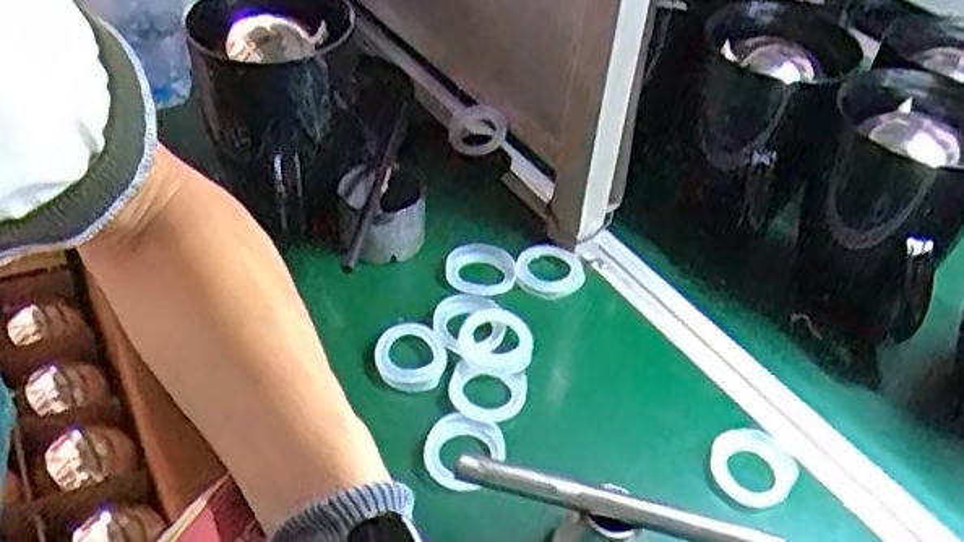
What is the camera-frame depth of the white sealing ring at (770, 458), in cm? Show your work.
Opposite edges: (709, 468), (799, 469)
Physical size across the view: about 6.4 cm
Size in pixels = sqrt((799 - 709)^2 + (469 - 468)^2) = 90 px
Focal length: about 920 px
Distance = focal length * physical size / size in pixels = 920 * 6.4 / 90 = 65.4 cm
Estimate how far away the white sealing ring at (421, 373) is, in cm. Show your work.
Opposite edges: (373, 357), (447, 357)
Physical size across the view: about 5.6 cm
Size in pixels = 447 - 373 = 74 px
Distance = focal length * physical size / size in pixels = 920 * 5.6 / 74 = 69.6 cm
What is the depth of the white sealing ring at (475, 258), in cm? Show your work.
Opposite edges: (444, 270), (514, 270)
Physical size across the view: about 6.0 cm
Size in pixels = 514 - 444 = 70 px
Distance = focal length * physical size / size in pixels = 920 * 6.0 / 70 = 78.9 cm
